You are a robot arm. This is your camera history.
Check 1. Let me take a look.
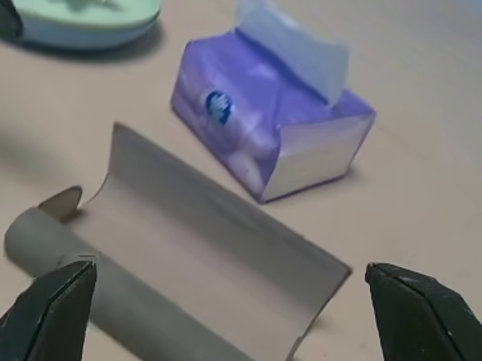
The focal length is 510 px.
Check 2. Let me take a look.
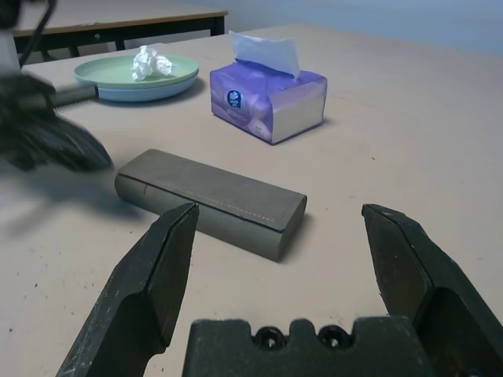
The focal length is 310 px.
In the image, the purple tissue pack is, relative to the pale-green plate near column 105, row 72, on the right.
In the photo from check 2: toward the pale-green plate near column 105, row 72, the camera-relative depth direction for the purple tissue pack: farther
